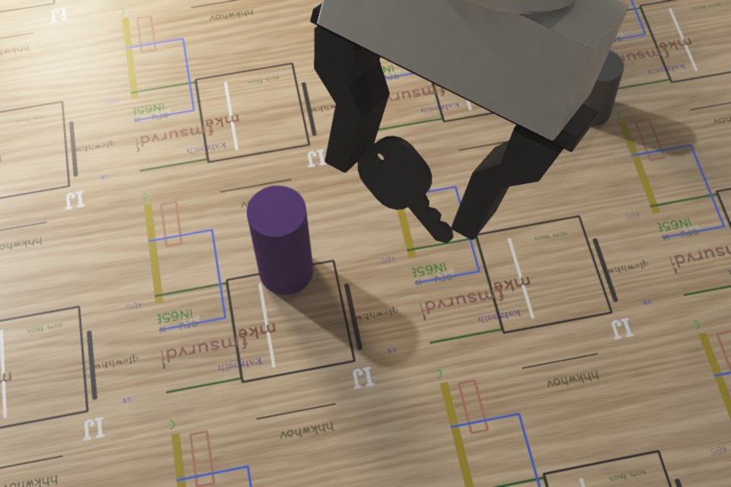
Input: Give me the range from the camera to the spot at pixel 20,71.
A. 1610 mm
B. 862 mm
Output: B.
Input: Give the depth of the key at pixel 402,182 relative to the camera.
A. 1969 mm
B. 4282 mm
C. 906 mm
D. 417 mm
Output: D.
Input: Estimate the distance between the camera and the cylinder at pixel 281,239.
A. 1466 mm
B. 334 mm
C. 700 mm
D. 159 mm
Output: C.
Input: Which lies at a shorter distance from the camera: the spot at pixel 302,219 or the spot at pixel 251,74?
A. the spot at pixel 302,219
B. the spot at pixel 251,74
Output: A.
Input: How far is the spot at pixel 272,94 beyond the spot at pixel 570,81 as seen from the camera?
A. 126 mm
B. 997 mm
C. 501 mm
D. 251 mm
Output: C.
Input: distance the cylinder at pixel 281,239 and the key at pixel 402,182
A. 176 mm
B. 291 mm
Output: B.
